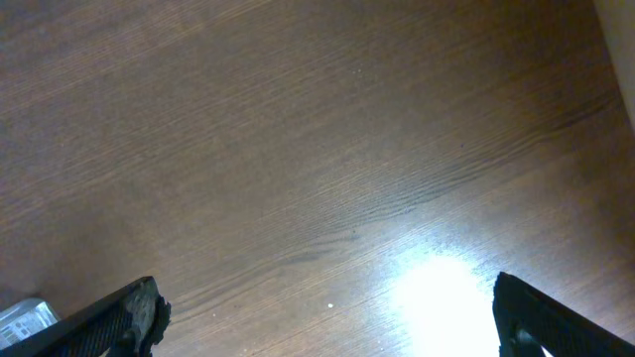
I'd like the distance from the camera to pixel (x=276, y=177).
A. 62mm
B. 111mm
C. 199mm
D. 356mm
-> D.
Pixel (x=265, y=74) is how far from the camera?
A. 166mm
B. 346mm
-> B.
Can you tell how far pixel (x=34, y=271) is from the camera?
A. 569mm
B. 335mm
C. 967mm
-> B.
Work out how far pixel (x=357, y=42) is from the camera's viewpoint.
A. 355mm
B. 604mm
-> A.
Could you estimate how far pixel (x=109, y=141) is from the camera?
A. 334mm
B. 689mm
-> A.
